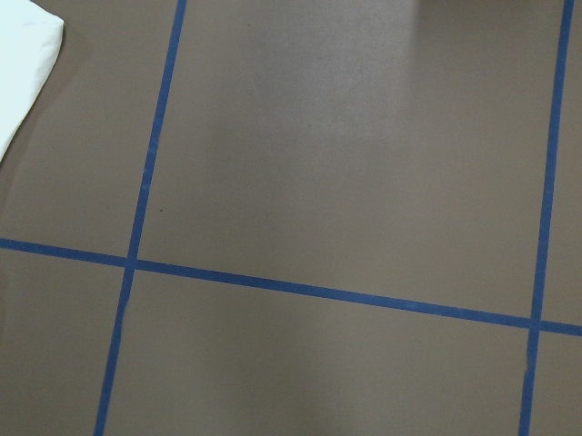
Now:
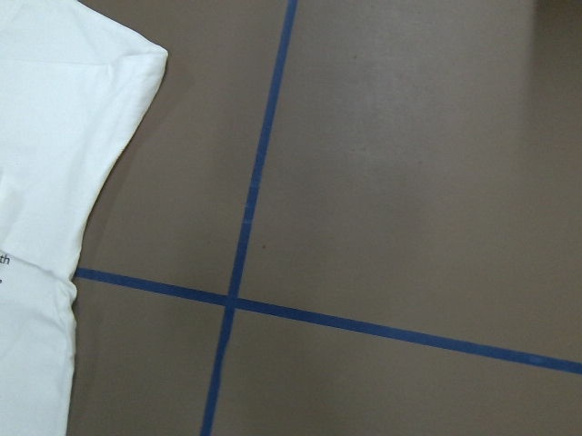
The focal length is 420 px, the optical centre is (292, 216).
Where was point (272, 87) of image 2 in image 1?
[168, 55]
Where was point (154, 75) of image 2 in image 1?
[50, 45]
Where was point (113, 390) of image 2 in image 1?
[18, 351]
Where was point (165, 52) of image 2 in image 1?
[62, 21]
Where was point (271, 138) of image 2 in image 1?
[168, 105]
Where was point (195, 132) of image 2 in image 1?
[94, 100]
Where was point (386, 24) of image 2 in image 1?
out of view
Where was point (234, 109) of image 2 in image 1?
[131, 77]
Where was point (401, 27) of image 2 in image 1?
out of view
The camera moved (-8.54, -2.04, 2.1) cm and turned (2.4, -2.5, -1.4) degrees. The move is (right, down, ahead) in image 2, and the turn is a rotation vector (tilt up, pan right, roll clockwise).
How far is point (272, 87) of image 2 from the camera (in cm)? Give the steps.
Match in image 1: (168, 55)
Lens distortion: small
Corrected for the turn = (168, 55) rotated by (-2.4, 2.5, 1.4) degrees = (193, 74)
Disparity in x = 193 − 272 = -79 px
Pixels from centre = 193 − 292 = -99 px
Depth = (focal length × move right − pixels from centre × move ahead) / disparity = (420 × (-8.54) − (-99) × 2.1) / (-79) = (-3586.8 − (-207.9)) / (-79) = -3378.9 / (-79) = 42.8 cm
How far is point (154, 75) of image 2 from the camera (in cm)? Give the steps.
Match in image 1: (50, 45)
Lens distortion: small
Corrected for the turn = (50, 45) rotated by (-2.4, 2.5, 1.4) degrees = (81, 63)
Disparity in x = 81 − 154 = -73 px
Pixels from centre = 81 − 292 = -211 px
Depth = (focal length × move right − pixels from centre × move ahead) / disparity = (420 × (-8.54) − (-211) × 2.1) / (-73) = (-3586.8 − (-443.1)) / (-73) = -3143.7 / (-73) = 43.1 cm
